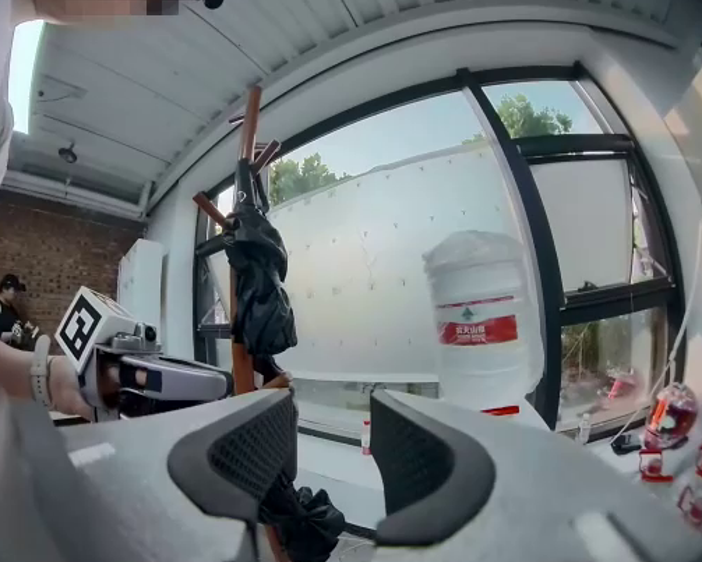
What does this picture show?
It shows a room with large dark-framed windows, a wooden stand with black material hanging on it, and a big clear water jug with a red label, seen past a pair of gripper jaws.
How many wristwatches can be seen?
One
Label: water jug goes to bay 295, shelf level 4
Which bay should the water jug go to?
It should go to bay 295.
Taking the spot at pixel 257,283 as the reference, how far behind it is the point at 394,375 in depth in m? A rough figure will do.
0.8 m
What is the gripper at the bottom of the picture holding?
The gripper is open and doesn't appear to be holding anything.
